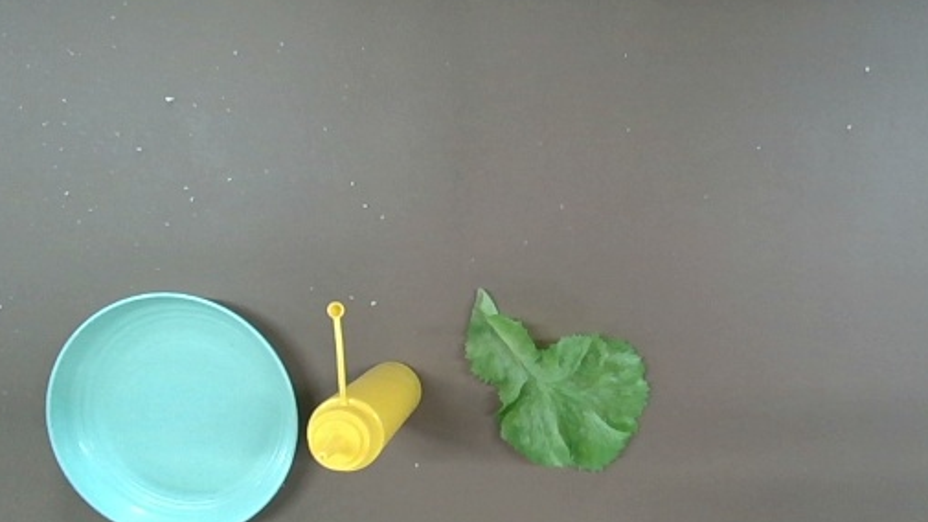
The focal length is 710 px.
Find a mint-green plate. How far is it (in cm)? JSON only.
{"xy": [171, 403], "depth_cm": 57.2}
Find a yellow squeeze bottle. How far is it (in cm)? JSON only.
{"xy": [355, 421], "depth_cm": 42.8}
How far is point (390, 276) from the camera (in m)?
0.567
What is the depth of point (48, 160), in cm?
55.6
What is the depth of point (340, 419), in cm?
42.9
